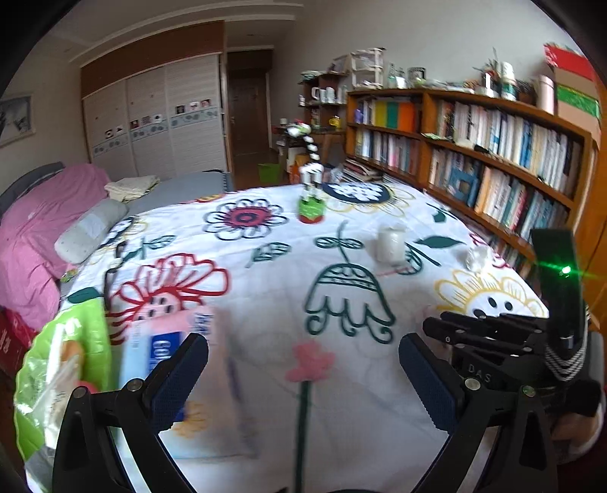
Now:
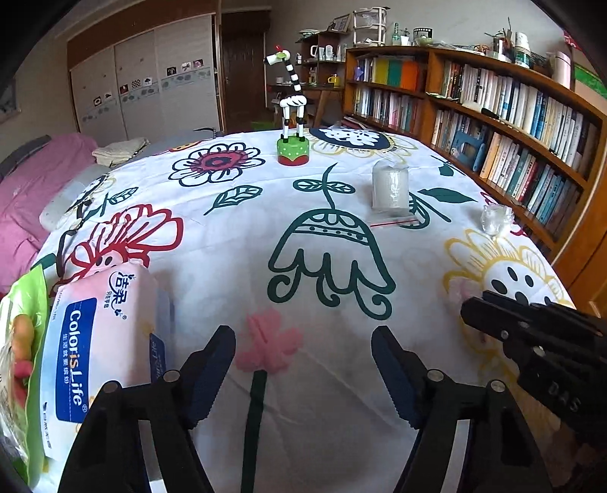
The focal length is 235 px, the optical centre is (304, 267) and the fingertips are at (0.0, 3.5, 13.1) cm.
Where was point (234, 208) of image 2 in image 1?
[270, 263]
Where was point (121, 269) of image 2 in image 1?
[201, 312]
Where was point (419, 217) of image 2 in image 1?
[414, 265]
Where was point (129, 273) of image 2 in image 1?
[209, 315]
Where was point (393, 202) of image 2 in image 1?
[393, 256]
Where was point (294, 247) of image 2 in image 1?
[321, 294]
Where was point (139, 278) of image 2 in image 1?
[218, 318]
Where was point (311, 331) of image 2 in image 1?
[339, 353]
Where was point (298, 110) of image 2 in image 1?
[315, 176]
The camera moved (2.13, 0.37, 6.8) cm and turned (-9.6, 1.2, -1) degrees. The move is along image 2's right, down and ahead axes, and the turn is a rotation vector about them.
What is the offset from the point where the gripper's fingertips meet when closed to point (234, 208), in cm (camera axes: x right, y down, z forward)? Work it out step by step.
Match in image 1: (270, 263)
Lens distortion: too large to triangulate
Estimated depth ≈ 22.6 cm
Right of the camera ≈ -7.2 cm
Down from the camera ≈ -6.0 cm
From the fingertips = (right, down, depth) - fingertips = (-7.2, -6.0, 22.6) - (0.0, 3.5, 13.1) = (-7.2, -9.5, 9.5) cm
Between the fingers? no
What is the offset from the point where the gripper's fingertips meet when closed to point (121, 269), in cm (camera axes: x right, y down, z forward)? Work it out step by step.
Match in image 1: (201, 312)
Lens distortion: too large to triangulate
Estimated depth ≈ 11.1 cm
Right of the camera ≈ -11.1 cm
Down from the camera ≈ 0.1 cm
From the fingertips = (right, down, depth) - fingertips = (-11.1, 0.1, 11.1) - (0.0, 3.5, 13.1) = (-11.1, -3.4, -2.0) cm
Between the fingers? no
